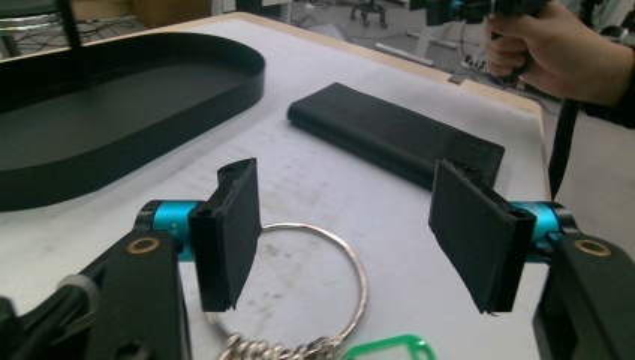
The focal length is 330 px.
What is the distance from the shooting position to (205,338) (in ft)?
0.501

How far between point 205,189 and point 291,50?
1.048 ft

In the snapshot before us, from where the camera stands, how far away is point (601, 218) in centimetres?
150.3

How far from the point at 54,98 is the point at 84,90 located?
0.98 inches

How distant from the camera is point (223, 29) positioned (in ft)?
1.686

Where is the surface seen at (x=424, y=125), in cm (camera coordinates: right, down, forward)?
(10.3, -5.3, 31.4)

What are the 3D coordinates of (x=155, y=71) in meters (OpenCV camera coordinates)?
(-0.182, -0.122, 0.362)

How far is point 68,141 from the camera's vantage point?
0.248m

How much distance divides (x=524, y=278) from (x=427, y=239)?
0.065m

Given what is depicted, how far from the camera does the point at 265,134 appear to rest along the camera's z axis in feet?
0.970

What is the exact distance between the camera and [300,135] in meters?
0.301

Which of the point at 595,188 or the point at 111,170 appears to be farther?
the point at 595,188

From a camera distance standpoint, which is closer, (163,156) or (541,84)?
(163,156)

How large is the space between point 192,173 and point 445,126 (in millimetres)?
235

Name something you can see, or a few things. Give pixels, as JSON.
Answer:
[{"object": "key ring", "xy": [318, 293]}]

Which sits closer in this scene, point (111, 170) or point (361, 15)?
point (111, 170)

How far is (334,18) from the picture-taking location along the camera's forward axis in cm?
308.0

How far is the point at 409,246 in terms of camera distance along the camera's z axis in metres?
0.215
